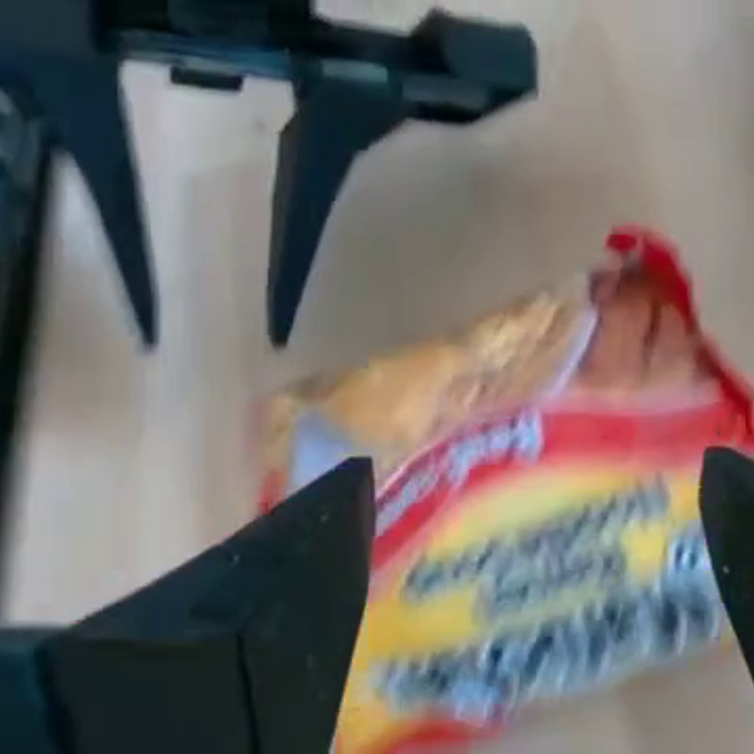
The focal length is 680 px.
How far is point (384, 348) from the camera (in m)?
0.222
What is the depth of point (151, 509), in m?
0.214
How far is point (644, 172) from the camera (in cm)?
23.1
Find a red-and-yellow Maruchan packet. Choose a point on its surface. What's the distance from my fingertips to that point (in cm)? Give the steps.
Where the fingertips would meet: at (530, 493), depth ≈ 10.9 cm
Red-and-yellow Maruchan packet: at (537, 422), depth ≈ 16.9 cm
Forward = object depth - fingertip depth = 16.9 - 10.9 = 6.0 cm
Right of the fingertips ≈ 0.7 cm
Down from the fingertips ≈ -0.8 cm
Straight-line distance = sqrt(forward^2 + right^2 + down^2) = sqrt(6.0^2 + 0.7^2 + (-0.8)^2) = 6.1 cm
